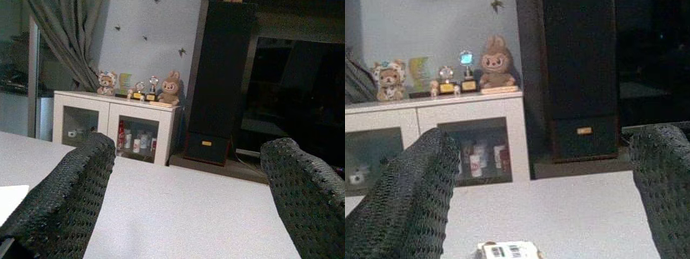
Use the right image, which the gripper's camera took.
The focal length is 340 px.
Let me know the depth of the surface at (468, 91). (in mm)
approximately 1325 mm
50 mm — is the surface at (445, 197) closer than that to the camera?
no
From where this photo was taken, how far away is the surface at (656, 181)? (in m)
approximately 0.088 m
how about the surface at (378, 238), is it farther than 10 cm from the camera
no
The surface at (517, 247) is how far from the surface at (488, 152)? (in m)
approximately 0.829 m
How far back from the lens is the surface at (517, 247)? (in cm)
approximately 38.9 cm
